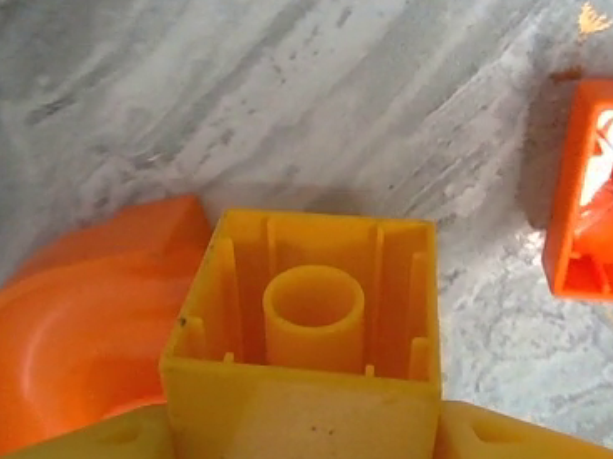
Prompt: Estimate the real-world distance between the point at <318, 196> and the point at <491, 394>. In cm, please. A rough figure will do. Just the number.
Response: 5

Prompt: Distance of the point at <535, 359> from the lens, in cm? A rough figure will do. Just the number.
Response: 12

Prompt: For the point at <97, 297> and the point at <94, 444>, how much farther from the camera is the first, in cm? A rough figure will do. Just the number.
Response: 3

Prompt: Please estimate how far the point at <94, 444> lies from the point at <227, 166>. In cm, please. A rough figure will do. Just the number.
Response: 5

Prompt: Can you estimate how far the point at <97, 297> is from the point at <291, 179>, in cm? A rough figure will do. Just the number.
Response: 4

